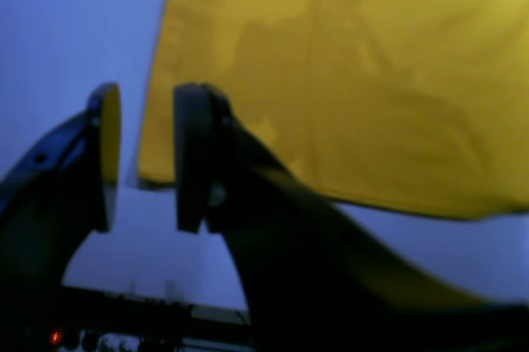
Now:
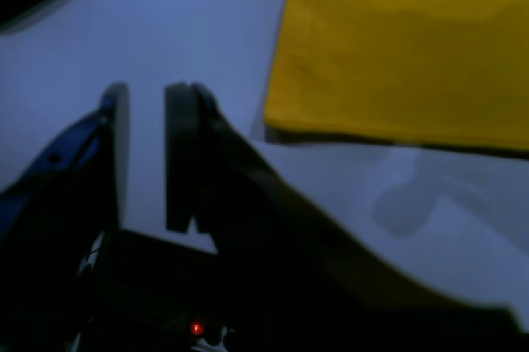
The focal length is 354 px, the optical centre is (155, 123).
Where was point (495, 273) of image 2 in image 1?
hidden
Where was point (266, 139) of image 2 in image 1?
[139, 186]
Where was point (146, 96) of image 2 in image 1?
[28, 146]
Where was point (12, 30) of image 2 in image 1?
out of view
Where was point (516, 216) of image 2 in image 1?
hidden
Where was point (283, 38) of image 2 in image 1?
[151, 99]
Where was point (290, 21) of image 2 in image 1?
[156, 83]
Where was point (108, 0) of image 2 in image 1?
out of view
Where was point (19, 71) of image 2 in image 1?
out of view
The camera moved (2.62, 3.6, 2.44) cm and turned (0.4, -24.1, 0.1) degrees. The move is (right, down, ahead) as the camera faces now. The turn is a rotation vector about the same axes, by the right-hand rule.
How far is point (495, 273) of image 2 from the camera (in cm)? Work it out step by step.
In image 1: hidden, so can't triangulate
Depth ~ 14.8 cm
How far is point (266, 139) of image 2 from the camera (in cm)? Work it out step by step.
In image 1: (139, 186)
Lens distortion: small
With the camera's turn undone = (139, 186) rotated by (-0.4, 24.1, -0.1) degrees = (295, 193)
Shift in y = 193 - 139 = 54 px
Pixels from centre = 193 - 123 = 70 px
Depth = (focal length * move down - pixels from centre * move ahead) / shift = (354 * 3.6 - 70 * 2.44) / 54 = (1274.4 - 170.8) / 54 = 1103.6 / 54 = 20.4 cm
